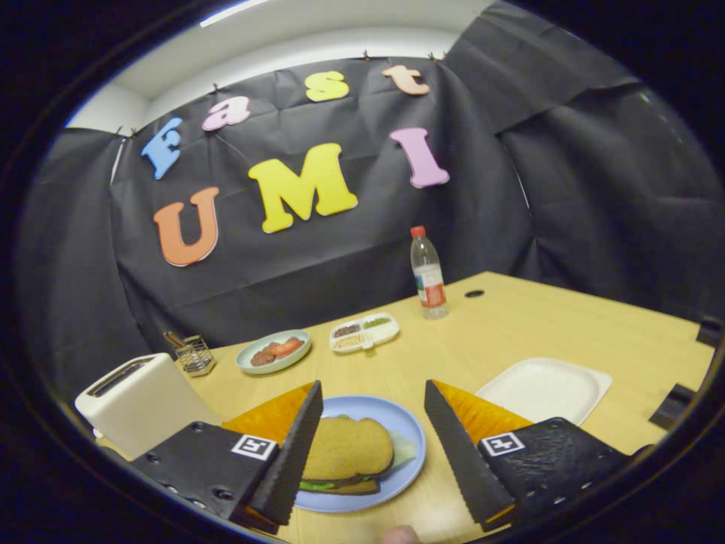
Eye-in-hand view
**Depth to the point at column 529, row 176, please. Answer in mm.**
761 mm

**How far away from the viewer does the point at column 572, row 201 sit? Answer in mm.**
593 mm

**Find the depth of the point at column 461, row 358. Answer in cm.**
34.2 cm

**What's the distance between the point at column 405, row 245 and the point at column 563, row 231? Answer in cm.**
65.6 cm

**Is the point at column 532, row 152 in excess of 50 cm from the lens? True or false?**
true

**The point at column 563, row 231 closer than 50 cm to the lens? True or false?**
false

